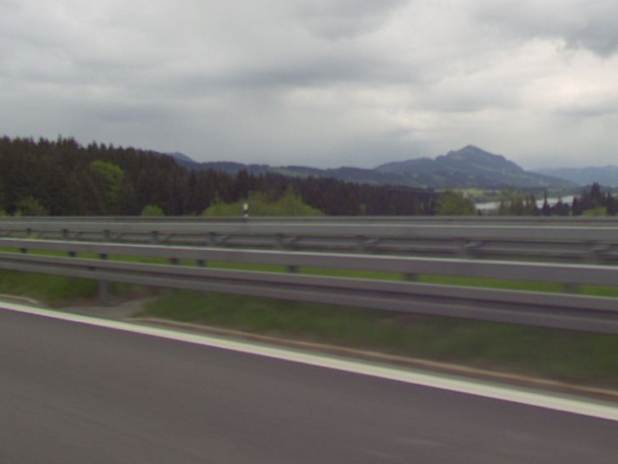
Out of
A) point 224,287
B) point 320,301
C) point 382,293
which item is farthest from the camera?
point 224,287

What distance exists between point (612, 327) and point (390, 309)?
2523 mm

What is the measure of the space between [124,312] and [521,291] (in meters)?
7.21

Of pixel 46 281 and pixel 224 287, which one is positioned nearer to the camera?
pixel 224 287

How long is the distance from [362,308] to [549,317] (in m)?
2.33

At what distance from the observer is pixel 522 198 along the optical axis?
3478 cm

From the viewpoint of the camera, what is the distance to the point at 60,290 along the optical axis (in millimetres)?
14292

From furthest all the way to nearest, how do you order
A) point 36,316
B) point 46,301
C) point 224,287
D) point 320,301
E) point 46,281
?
point 46,281 → point 46,301 → point 36,316 → point 224,287 → point 320,301

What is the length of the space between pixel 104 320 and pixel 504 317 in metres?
6.93

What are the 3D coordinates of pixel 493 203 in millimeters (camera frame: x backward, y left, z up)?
(-35408, -8231, 1232)

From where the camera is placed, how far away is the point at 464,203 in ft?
124

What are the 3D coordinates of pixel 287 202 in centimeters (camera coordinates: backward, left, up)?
(-4789, 106, 171)

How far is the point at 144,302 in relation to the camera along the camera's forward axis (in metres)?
12.2

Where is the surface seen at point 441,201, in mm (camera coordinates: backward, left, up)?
(-39247, -6521, 1457)

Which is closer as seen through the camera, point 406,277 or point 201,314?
point 406,277

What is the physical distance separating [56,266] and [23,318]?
1.76m

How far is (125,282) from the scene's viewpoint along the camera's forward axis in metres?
12.7

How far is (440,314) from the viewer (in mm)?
7968

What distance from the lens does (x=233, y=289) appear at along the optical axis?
1061 cm

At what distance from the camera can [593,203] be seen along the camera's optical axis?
106ft

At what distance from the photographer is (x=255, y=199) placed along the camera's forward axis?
48664 millimetres

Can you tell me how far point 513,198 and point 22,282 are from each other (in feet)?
78.5

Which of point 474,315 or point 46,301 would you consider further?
point 46,301
